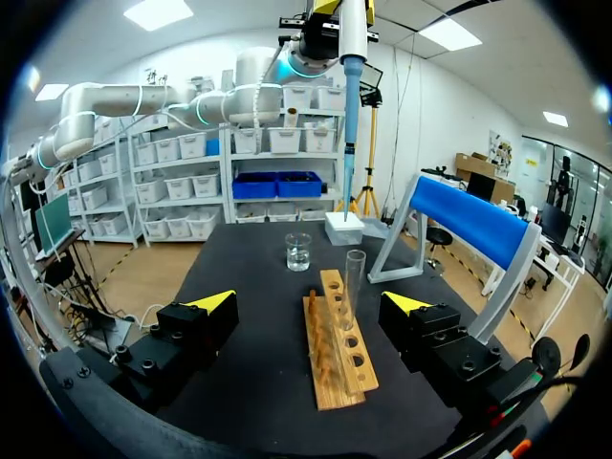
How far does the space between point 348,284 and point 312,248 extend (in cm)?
40.6

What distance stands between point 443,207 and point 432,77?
3214 millimetres

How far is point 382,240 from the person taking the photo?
0.668m

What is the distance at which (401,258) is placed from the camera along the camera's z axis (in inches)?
22.28

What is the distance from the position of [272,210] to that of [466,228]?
208.0 cm

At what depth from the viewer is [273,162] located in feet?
7.566

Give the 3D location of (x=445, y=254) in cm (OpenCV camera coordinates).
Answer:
(159.3, 36.5, 198.5)

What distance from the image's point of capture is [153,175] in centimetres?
196.2

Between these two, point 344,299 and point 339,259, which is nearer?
point 344,299

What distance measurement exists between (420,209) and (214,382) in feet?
1.584

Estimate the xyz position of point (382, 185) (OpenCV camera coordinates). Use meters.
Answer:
(0.989, -0.518, 2.598)

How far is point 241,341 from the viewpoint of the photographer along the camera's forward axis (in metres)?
0.303

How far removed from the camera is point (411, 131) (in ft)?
7.725

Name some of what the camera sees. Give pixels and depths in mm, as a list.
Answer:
- test tube (354, 276): 212 mm

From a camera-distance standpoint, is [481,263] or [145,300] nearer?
[145,300]

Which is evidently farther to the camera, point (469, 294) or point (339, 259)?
point (469, 294)

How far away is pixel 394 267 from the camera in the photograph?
52.6cm

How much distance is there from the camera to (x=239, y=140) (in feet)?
5.470
